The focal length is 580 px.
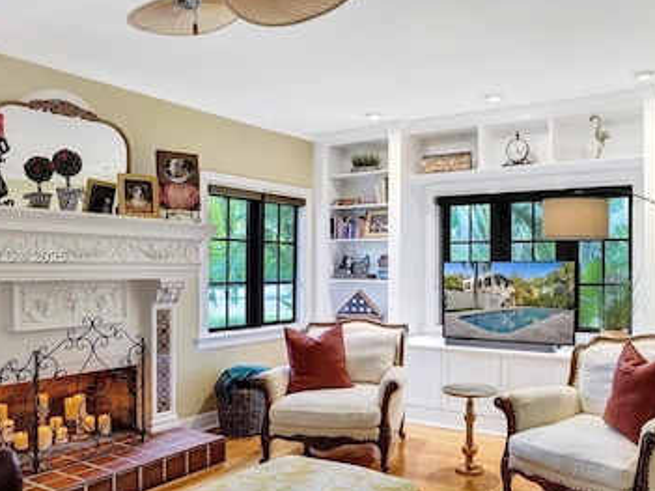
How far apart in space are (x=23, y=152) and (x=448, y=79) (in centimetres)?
264

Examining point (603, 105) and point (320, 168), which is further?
point (320, 168)

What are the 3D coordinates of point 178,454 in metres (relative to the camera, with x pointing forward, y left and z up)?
(3.70, 0.87, -1.26)

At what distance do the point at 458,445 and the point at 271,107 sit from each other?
2982 millimetres

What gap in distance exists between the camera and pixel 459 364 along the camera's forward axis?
455cm

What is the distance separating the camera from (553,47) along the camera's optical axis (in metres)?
3.22

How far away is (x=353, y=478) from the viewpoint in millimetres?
2390

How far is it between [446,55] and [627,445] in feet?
7.83

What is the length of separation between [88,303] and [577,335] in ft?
11.6

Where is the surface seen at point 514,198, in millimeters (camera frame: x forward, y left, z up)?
(4823, -1603, 401)

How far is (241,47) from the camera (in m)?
3.52

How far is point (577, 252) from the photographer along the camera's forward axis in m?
4.45

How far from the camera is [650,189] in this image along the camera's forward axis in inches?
151

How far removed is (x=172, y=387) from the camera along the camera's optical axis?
14.4 ft

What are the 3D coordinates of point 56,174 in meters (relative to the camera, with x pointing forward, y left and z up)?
(3.92, 1.61, 0.43)

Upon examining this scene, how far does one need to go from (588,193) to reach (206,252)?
3.07 m

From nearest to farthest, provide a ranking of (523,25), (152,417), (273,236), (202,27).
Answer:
(202,27)
(523,25)
(152,417)
(273,236)

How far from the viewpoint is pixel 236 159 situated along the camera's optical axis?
16.7 feet

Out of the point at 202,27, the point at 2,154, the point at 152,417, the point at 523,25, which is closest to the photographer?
the point at 202,27

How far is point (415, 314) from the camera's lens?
17.2 ft

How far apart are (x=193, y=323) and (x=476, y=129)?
282cm

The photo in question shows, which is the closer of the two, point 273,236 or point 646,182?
point 646,182

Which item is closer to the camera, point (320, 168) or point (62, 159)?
point (62, 159)
